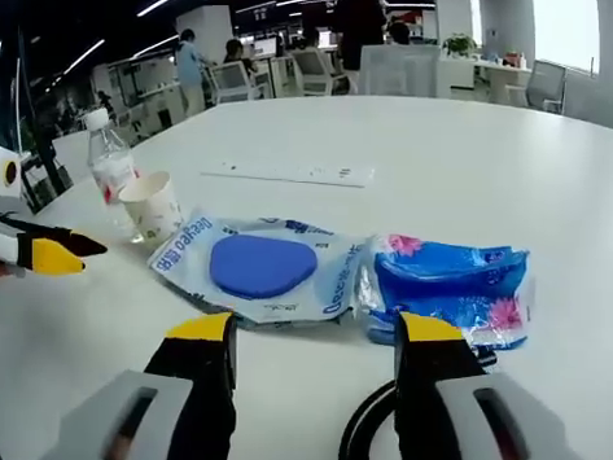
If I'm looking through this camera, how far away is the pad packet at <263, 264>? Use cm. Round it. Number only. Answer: 24
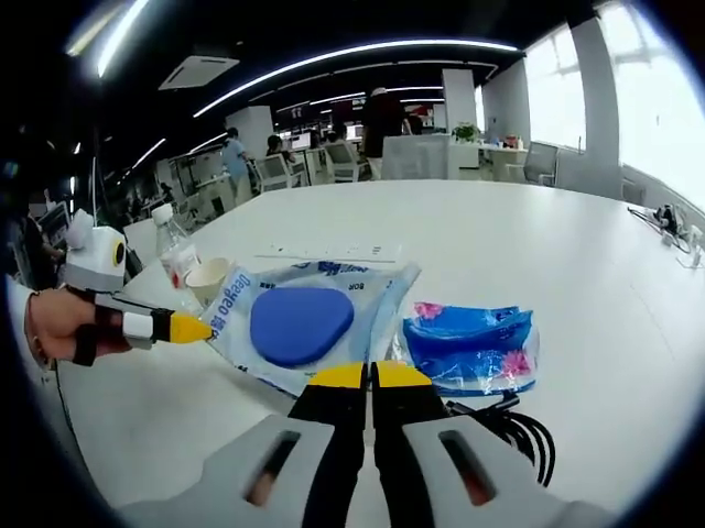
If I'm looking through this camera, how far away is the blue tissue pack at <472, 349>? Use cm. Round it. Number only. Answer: 19
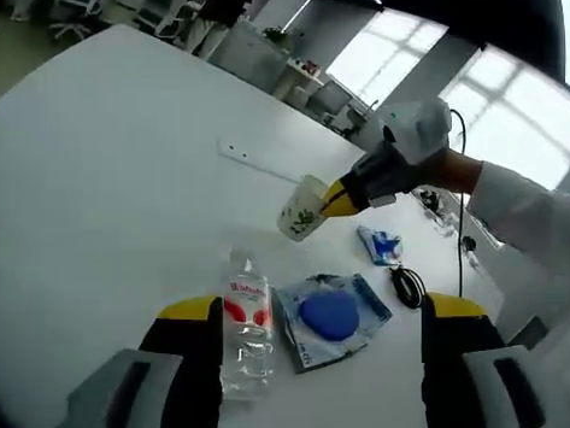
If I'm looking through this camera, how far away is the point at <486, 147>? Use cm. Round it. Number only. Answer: 189
